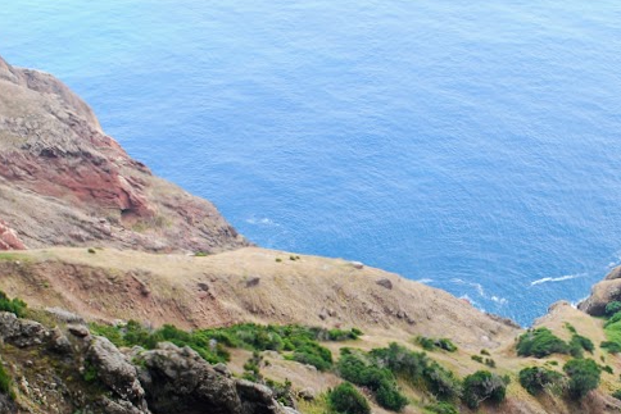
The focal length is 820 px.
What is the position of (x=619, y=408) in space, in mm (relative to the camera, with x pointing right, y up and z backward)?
(19578, -12785, -49092)

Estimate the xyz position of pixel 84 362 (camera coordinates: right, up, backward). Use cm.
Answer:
(-665, -466, -2510)

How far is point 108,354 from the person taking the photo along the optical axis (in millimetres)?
25537

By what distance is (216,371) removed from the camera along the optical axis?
89.2 feet

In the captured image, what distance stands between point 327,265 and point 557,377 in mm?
21192

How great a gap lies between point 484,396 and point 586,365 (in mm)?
11437

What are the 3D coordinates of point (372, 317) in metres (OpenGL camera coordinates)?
(4.65, -8.23, -60.24)

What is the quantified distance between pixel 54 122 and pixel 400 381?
161 ft

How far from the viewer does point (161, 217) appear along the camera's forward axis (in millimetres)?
78428

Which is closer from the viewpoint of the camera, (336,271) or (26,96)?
(336,271)

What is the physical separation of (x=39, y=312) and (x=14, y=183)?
46.2m

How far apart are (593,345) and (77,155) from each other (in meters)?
48.1

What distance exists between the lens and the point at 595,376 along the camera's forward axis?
2015 inches

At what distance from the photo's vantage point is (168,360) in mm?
27087

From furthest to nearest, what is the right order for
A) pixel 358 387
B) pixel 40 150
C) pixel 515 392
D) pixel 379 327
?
1. pixel 40 150
2. pixel 379 327
3. pixel 515 392
4. pixel 358 387

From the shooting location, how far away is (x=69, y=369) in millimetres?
24832

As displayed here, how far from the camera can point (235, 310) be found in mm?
53471

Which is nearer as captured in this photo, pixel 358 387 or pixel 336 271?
pixel 358 387

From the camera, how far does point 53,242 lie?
209 ft

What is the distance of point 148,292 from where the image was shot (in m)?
50.2

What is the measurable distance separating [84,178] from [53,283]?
101 ft

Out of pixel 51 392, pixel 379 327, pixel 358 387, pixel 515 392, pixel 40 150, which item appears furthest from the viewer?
pixel 40 150

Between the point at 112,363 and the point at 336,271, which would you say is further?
the point at 336,271
